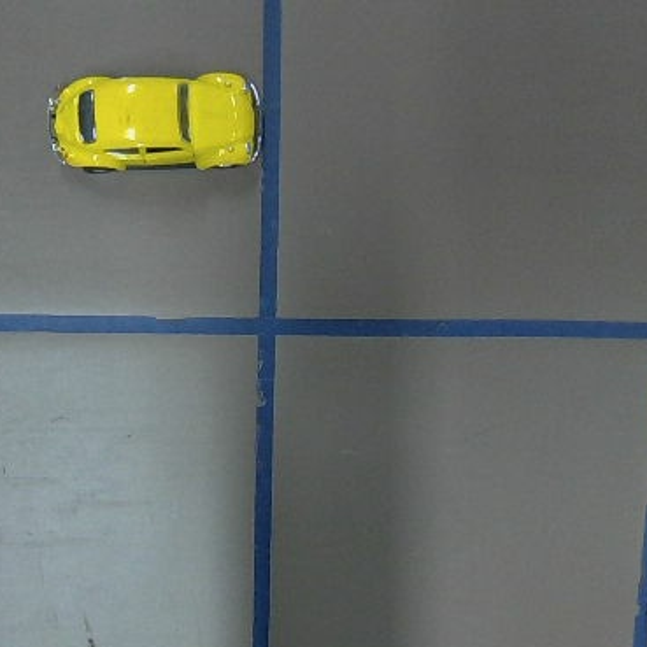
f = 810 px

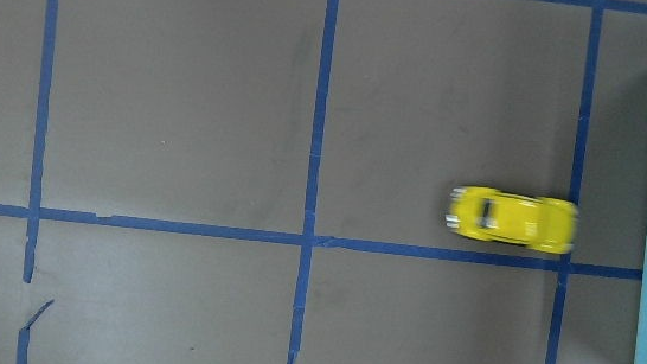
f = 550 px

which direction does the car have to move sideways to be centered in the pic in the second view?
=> left
